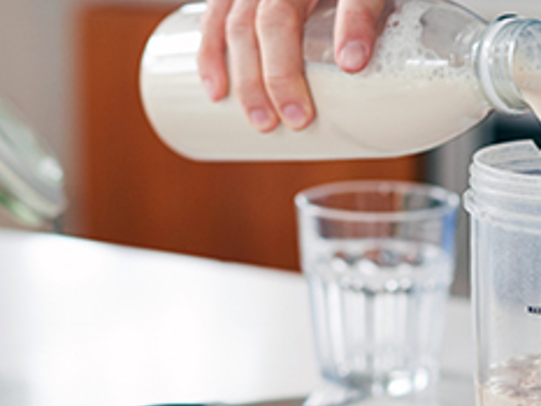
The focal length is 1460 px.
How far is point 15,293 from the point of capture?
128 cm

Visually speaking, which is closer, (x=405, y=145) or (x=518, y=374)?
(x=518, y=374)

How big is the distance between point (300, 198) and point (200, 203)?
84.0 inches

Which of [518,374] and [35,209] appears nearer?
[518,374]

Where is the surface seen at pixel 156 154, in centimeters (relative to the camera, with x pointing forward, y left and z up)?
(325, 25, 11)

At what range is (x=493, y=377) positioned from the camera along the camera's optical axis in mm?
764

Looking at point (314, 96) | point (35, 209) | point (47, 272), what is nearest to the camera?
point (314, 96)

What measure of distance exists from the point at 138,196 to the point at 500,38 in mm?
2579

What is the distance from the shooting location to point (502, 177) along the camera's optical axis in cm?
73

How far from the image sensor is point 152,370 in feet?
3.56

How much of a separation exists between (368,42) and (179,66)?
0.15m

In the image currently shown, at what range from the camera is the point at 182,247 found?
10.9 ft

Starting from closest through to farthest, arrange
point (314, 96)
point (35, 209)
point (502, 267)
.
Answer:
point (502, 267) < point (314, 96) < point (35, 209)

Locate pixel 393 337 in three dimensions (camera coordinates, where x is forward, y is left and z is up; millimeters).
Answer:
(1058, -89, -98)

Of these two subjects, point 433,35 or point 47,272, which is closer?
point 433,35

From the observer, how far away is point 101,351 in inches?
44.2

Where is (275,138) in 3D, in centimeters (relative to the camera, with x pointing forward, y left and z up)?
(92, 0, 4)

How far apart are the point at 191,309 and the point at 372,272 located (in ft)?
0.71

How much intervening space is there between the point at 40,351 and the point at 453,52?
1.48 ft

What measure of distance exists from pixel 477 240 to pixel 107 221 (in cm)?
267

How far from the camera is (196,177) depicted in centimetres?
319

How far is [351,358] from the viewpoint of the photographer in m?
1.06

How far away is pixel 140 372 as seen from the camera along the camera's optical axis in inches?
42.5
